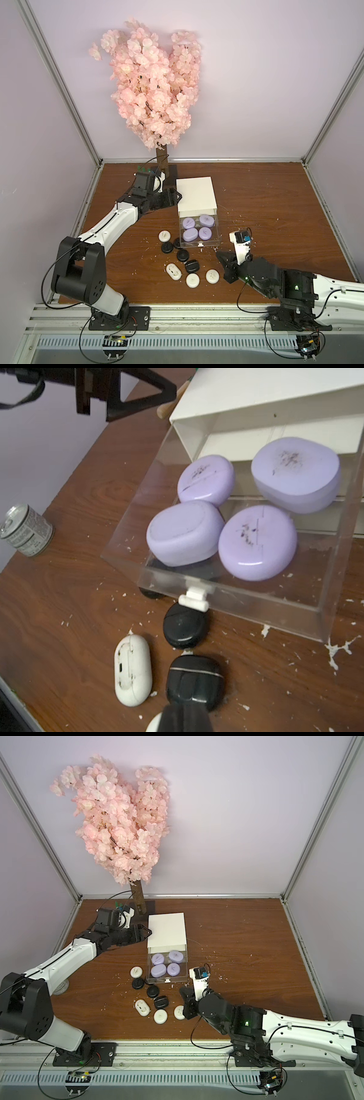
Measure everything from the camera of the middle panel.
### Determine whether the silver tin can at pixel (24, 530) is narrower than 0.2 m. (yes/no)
yes

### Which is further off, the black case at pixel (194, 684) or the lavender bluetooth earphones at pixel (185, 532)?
black case

